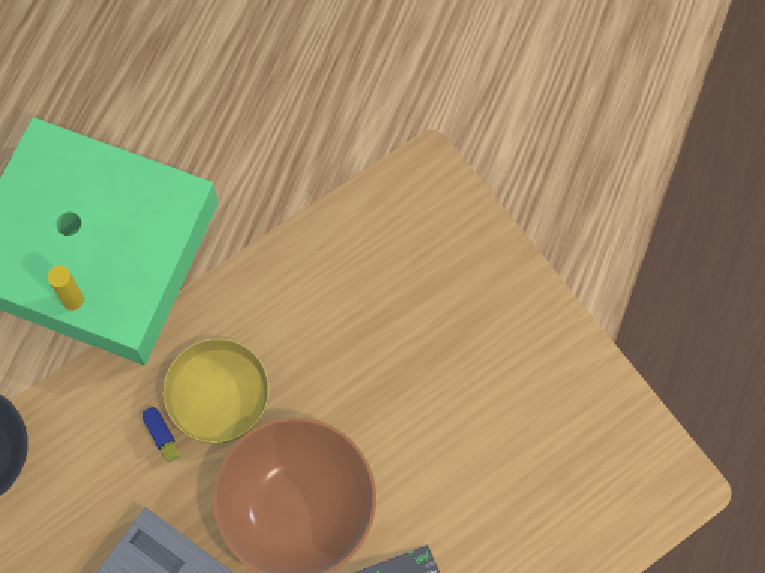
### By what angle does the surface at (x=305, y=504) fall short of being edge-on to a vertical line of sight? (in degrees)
90

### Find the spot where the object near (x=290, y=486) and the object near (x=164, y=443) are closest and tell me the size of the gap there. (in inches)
2

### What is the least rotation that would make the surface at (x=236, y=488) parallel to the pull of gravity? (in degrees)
38

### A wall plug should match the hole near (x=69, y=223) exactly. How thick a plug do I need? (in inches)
1

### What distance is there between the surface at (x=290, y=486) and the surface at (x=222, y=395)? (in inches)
4

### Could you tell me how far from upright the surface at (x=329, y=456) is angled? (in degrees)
42

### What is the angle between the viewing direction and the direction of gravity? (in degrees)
19

